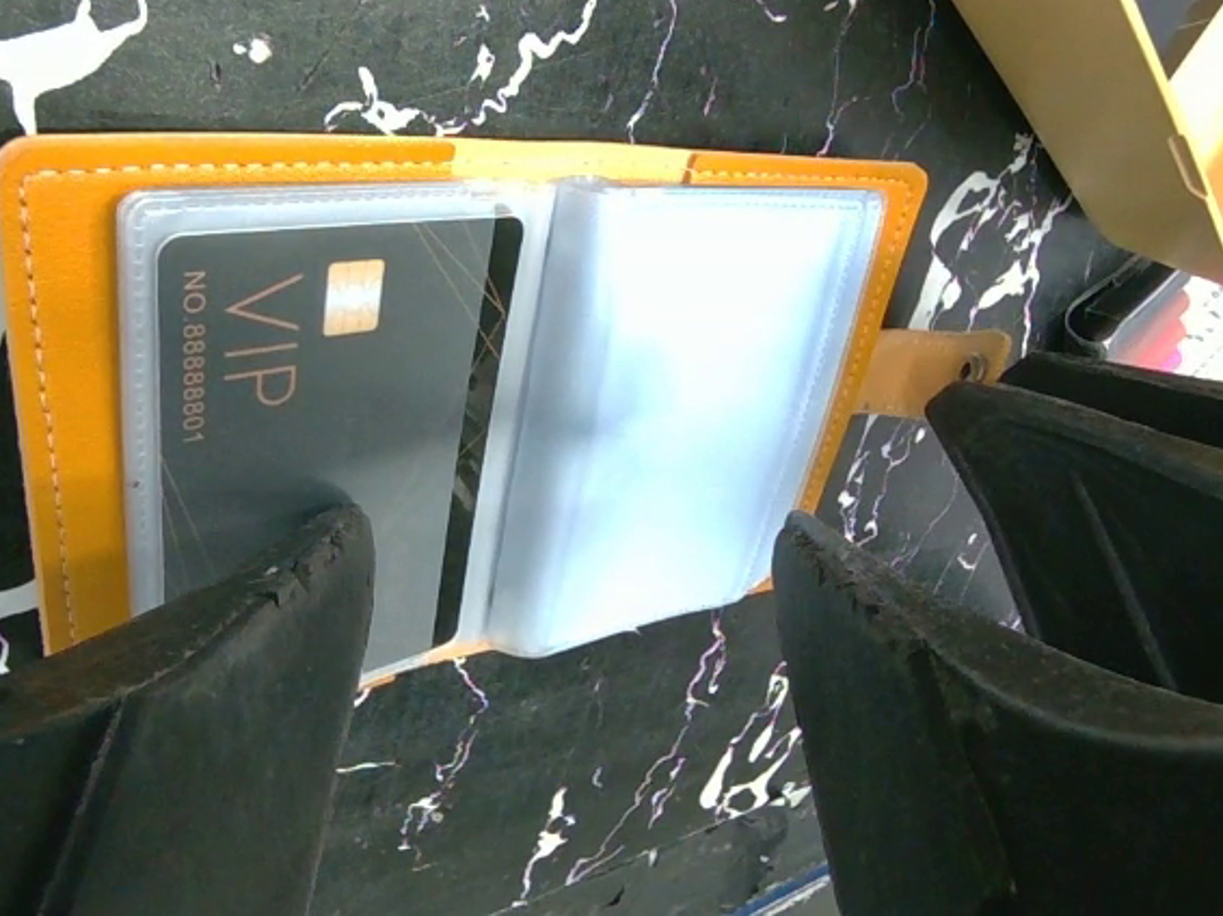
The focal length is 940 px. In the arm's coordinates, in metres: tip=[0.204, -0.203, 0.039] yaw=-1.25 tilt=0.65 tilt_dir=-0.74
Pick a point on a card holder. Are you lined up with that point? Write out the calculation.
Card holder: pixel (55, 368)
Going straight down, the gripper lands at: (505, 456)
Offset right in the image: about -0.062 m
Offset up in the image: about 0.039 m
Image right, in the arm's axes = (cos(yaw), sin(yaw)) = (cos(-1.25), sin(-1.25)) = (0.315, -0.949)
Image up, in the arm's axes = (-sin(yaw), cos(yaw)) = (0.949, 0.315)
Move = offset right * image right + offset up * image up = -0.062 * (0.315, -0.949) + 0.039 * (0.949, 0.315) = (0.017, 0.071) m
Target = tip + move = (0.204, -0.203) + (0.017, 0.071) = (0.221, -0.132) m
Distance to move = sqrt(0.017^2 + 0.071^2) = 0.073 m
Lined up (within 0.02 m)? 0.073 >= 0.02, so no
